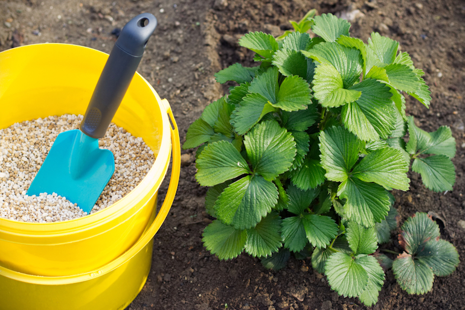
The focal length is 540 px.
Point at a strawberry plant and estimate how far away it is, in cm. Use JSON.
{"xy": [323, 158], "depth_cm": 53.1}
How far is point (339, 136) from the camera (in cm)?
54.2
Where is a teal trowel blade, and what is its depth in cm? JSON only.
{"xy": [75, 169], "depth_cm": 62.5}
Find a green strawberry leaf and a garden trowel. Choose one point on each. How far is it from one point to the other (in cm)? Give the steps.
Green strawberry leaf: at (246, 202), depth ≈ 53.4 cm
Garden trowel: at (81, 145), depth ≈ 61.1 cm
Gap in the image plane ≈ 19.3 cm
Depth gap = 61.1 − 53.4 = 7.7 cm
Straight-line distance = √(gap in the image plane² + depth gap²) = √(19.3² + 7.7²) = 20.8 cm
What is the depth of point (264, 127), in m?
0.541
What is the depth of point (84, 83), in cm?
65.4
